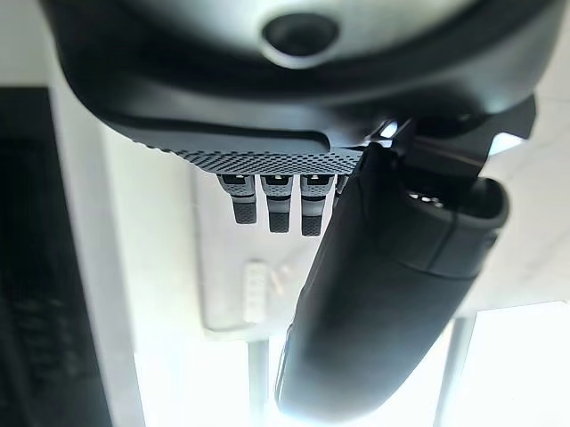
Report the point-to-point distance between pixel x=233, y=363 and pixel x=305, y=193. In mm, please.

914 mm

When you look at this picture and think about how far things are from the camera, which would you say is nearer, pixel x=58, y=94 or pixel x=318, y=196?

Pixel x=318, y=196

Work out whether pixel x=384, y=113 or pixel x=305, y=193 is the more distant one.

Pixel x=305, y=193

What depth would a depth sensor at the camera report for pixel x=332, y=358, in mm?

66 mm

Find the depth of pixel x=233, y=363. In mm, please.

905 mm

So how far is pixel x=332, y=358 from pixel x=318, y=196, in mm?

109 mm

